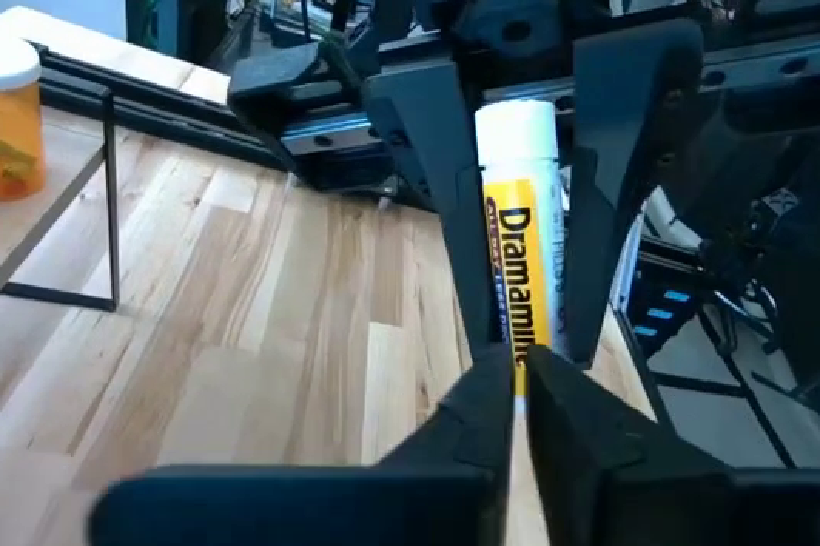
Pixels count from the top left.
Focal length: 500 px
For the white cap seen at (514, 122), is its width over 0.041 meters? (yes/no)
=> No
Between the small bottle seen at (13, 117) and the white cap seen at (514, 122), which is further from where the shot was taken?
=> The small bottle
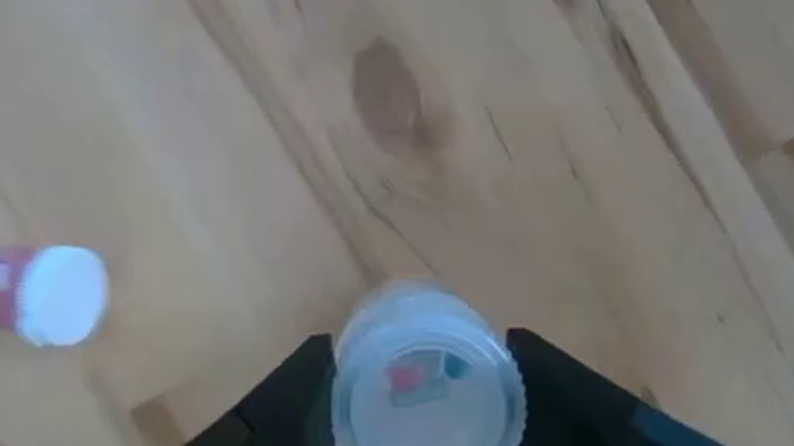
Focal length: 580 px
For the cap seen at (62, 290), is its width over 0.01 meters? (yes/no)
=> Yes
